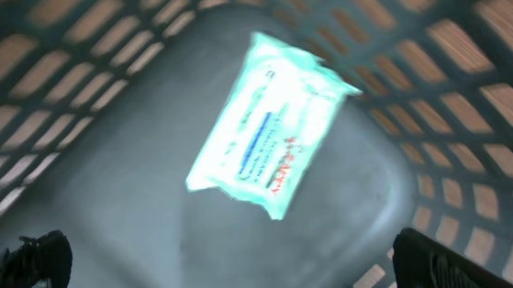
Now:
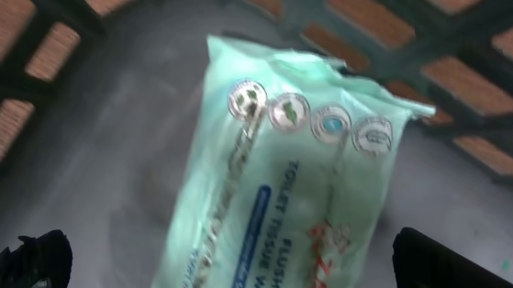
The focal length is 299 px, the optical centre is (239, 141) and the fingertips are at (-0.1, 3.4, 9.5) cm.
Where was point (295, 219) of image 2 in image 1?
[281, 131]
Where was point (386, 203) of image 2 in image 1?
[328, 137]
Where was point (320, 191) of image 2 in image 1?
[296, 120]
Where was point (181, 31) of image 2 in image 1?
[239, 25]
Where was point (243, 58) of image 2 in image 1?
[272, 46]
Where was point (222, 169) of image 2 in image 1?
[248, 99]
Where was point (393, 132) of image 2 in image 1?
[337, 97]
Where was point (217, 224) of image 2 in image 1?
[241, 125]
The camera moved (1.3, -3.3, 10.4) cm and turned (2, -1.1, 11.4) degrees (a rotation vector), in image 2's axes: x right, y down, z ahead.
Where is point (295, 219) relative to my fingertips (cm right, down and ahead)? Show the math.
Match in image 1: (281, 131)
Lens distortion: small
Corrected for the turn = (281, 131) rotated by (-2, 1.1, -11.4) degrees = (285, 133)
Shift in y = 133 - 219 = -86 px
Pixels from centre = 133 - 141 = -8 px
Depth = (focal length · move down - pixels from centre · move ahead) / shift = (299 · (-3.3) - (-8) · 10.4) / (-86) = (-986.7 - (-83.2)) / (-86) = -903.5 / (-86) = 10.5 cm
Right of the camera = (x - centre x) · depth / focal length = (295 - 239) · 10.5 / 299 = 2.0 cm
Down from the camera = (y - centre y) · depth / focal length = (219 - 141) · 10.5 / 299 = 2.7 cm
From the fingertips = (right, down, depth) - fingertips = (2.0, 2.7, 10.5) - (-0.1, 3.4, 9.5) = (2.1, -0.7, 1.0) cm
Between the fingers? maybe
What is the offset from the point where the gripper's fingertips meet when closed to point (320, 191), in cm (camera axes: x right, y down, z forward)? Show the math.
Match in image 1: (296, 120)
Lens distortion: small
Corrected for the turn = (296, 120) rotated by (-2, 1.1, -11.4) degrees = (298, 119)
Shift in y = 119 - 191 = -72 px
Pixels from centre = 119 - 141 = -22 px
Depth = (focal length · move down - pixels from centre · move ahead) / shift = (299 · (-3.3) - (-22) · 10.4) / (-72) = (-986.7 - (-228.8)) / (-72) = -757.9 / (-72) = 10.5 cm
Right of the camera = (x - centre x) · depth / focal length = (320 - 239) · 10.5 / 299 = 2.8 cm
Down from the camera = (y - centre y) · depth / focal length = (191 - 141) · 10.5 / 299 = 1.8 cm
From the fingertips = (right, down, depth) - fingertips = (2.8, 1.8, 10.5) - (-0.1, 3.4, 9.5) = (2.9, -1.6, 1.0) cm
Between the fingers? no
